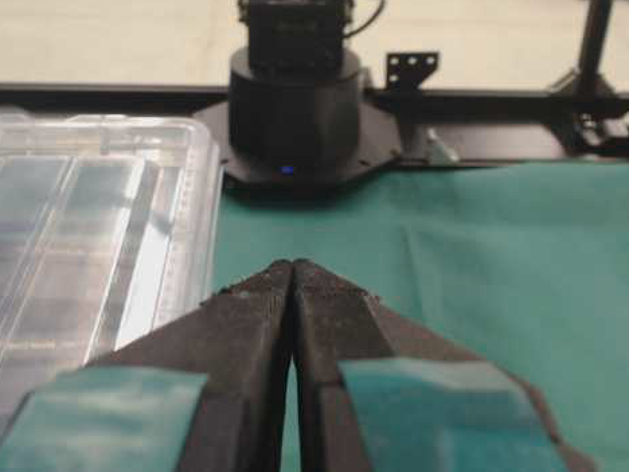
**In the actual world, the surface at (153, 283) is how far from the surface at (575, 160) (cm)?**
They're about 52.3 cm apart.

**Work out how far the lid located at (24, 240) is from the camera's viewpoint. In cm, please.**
The depth is 51.1 cm.

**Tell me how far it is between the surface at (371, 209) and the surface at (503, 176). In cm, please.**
Straight line: 12.9 cm.

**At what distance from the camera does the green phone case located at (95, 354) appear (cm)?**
This photo doesn't show any green phone case.

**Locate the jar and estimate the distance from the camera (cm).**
I can't spot any jar.

